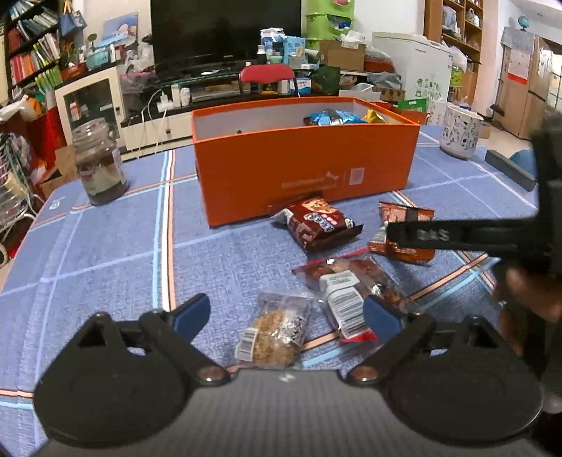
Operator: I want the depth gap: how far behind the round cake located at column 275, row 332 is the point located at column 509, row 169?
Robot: Approx. 27.5 cm.
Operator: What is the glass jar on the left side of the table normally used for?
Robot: It is normally used for storing food or other small items.
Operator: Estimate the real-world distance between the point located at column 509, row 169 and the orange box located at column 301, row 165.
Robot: Approx. 54.1 cm.
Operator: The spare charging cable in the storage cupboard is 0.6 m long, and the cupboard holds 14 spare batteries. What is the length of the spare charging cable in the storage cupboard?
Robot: The spare charging cable is 0.6 m long.
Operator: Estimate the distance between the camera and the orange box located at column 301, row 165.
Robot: Approx. 27.9 cm.
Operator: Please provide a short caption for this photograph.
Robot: Robot gripper facing packaged snacks on a table
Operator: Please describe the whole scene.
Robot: A black gripper reaches over a table covered with a blue striped cloth, on which several packaged snacks lie in front of an open orange box. A glass jar stands to the left and a patterned white cup to the right. Behind the table is a cluttered room with bookshelves, a dark screen and cardboard boxes.
